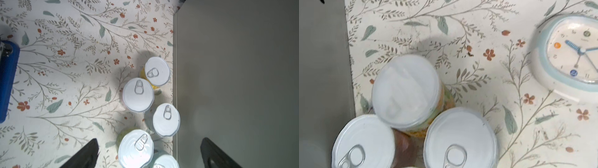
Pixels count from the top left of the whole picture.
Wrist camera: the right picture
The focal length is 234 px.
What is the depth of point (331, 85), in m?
0.31
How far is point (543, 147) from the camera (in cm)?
27.2
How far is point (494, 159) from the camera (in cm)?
22.5
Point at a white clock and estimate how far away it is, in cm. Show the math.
Location: (581, 57)
Edges: (570, 100), (592, 18)
Span in pixels = √((592 - 570)² + (100 - 18)²) = 85 px
Real span ≈ 9.7 cm
Distance from the camera = focal length × real span / span in pixels = 234 × 9.7 / 85 = 26.7 cm
